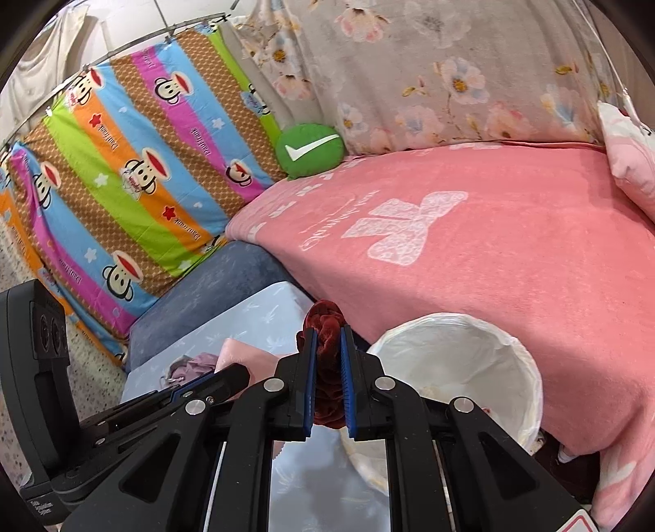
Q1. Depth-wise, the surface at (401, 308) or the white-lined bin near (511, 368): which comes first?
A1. white-lined bin near (511, 368)

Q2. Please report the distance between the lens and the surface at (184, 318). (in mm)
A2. 763

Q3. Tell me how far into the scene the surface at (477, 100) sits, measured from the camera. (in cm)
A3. 56.3

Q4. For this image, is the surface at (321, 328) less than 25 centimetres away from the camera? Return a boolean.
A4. true

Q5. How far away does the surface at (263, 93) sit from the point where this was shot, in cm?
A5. 104.5

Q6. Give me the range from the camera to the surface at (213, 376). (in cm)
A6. 13.5

